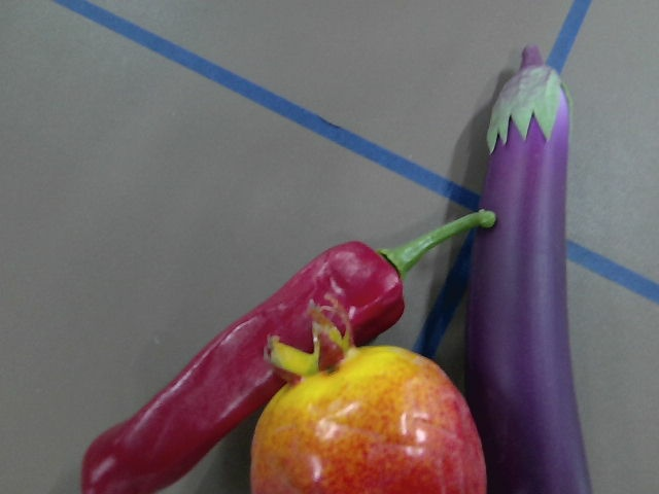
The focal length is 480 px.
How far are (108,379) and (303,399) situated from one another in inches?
4.20

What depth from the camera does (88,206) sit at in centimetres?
23.1

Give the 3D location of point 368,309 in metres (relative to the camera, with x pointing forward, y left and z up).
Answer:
(0.188, -0.015, -0.025)

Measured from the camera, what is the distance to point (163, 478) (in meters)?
0.156

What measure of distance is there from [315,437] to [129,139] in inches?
7.23

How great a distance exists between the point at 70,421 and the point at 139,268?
70 millimetres

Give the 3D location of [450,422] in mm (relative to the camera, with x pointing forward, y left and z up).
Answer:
(140, -36, -52)

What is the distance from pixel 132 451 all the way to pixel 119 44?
0.704ft

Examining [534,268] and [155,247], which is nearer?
[534,268]

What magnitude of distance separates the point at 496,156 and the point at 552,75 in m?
0.050

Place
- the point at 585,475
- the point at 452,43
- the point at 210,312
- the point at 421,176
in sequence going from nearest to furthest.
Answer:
the point at 585,475
the point at 210,312
the point at 421,176
the point at 452,43

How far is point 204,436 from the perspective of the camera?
0.520 ft

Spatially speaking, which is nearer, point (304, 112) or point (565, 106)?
point (565, 106)

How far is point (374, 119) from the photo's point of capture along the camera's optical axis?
25.3cm

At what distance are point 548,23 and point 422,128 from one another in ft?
0.358

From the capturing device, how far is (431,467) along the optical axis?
130 mm

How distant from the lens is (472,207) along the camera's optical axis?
0.238 metres

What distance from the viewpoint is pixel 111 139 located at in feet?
0.798

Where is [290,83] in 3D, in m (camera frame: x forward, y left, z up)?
(0.259, 0.021, 0.088)

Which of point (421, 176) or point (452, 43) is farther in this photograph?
point (452, 43)

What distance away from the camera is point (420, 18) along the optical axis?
278 mm

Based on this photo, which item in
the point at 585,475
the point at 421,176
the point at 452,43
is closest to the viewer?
the point at 585,475

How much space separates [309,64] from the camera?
0.264 metres
